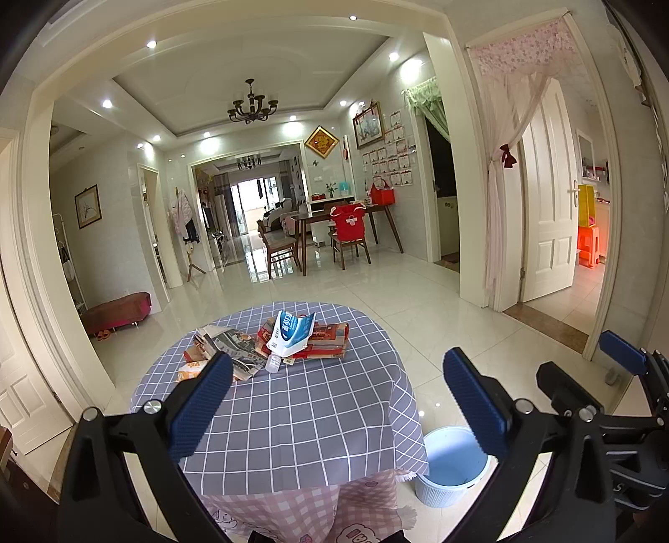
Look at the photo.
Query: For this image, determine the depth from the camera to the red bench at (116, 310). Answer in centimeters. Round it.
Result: That's 214 cm.
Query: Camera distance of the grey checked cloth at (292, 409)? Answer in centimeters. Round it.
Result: Approximately 32 cm.
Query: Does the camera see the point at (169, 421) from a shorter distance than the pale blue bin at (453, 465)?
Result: yes
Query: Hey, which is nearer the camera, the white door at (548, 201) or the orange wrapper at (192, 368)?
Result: The orange wrapper is nearer the lens.
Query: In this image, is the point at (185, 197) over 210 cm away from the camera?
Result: yes
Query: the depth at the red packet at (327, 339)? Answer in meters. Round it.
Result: 0.45 m, roughly.
